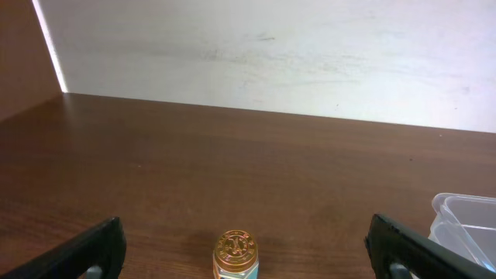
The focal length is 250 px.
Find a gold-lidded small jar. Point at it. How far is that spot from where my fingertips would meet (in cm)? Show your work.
Where the fingertips would meet: pixel (246, 229), depth ≈ 9.5 cm
Gold-lidded small jar: pixel (236, 248), depth ≈ 22.5 cm
Ahead = object depth - fingertip depth = 22.5 - 9.5 = 13.0 cm
Right of the fingertips ≈ -1.0 cm
Down from the fingertips ≈ 6.3 cm
Total distance = √(ahead² + right² + down²) = √(13.0² + (-1.0)² + 6.3²) = 14.5 cm
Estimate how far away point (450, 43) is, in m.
0.51
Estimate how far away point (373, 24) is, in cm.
51.5
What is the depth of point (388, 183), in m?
0.41
